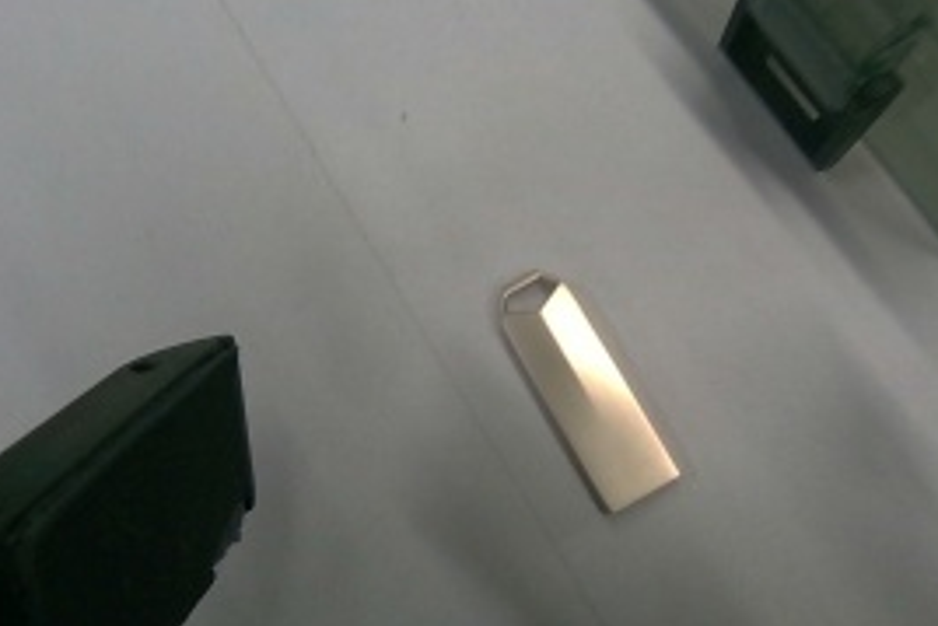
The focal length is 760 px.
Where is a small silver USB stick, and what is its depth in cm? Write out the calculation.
Location: (589, 389)
Endpoints: (518, 280), (643, 494)
Size in pixels = sqrt((643 - 518)^2 + (494 - 280)^2) = 248 px
Physical size: about 3.9 cm
Distance = focal length * physical size / size in pixels = 760 * 3.9 / 248 = 12.0 cm
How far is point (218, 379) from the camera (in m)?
0.084
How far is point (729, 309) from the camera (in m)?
0.121
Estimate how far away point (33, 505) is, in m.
0.057
